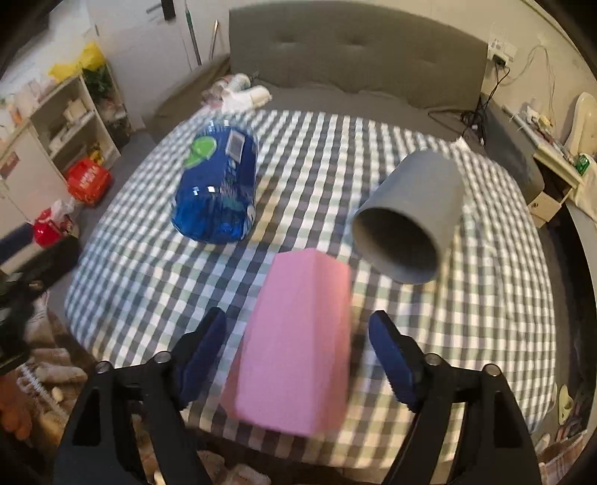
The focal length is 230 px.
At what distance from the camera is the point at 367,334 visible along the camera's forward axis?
15.1cm

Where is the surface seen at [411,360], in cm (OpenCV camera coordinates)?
(4.1, 4.0, 6.8)

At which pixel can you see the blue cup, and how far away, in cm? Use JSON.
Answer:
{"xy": [218, 187], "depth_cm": 14.3}

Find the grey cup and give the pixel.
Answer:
[407, 216]

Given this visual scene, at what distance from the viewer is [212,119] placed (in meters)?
0.316

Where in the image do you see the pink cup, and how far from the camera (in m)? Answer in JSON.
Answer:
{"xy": [295, 347], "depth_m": 0.098}

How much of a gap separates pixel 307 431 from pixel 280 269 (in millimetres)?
84

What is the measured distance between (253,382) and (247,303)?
79 mm

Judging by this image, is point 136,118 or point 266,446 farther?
point 136,118

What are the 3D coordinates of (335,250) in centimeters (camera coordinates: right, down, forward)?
(3.0, 0.0, 18.6)

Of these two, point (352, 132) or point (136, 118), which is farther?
point (136, 118)

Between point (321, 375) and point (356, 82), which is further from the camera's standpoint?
point (356, 82)

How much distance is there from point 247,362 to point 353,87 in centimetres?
104.9

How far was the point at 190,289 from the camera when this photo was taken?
0.172 meters

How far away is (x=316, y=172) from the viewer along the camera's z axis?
234 mm

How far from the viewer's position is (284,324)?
10.6cm

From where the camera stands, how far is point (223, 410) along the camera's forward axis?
124mm

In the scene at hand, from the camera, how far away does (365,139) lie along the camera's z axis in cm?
26.4

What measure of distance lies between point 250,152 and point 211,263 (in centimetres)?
10.2

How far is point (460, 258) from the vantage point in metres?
0.176
